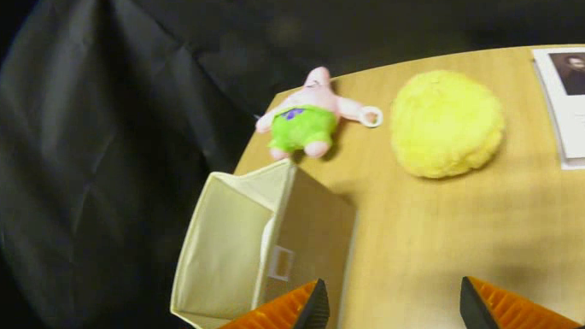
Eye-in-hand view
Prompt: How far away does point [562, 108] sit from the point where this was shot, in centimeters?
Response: ~26.0 cm

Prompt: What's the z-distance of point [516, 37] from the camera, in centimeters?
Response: ~43.4 cm

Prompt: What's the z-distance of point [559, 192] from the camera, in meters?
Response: ~0.237 m

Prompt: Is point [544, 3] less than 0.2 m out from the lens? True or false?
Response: False

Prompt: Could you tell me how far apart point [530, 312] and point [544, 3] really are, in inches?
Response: ~26.3 in

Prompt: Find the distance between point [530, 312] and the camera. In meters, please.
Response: ~0.068 m

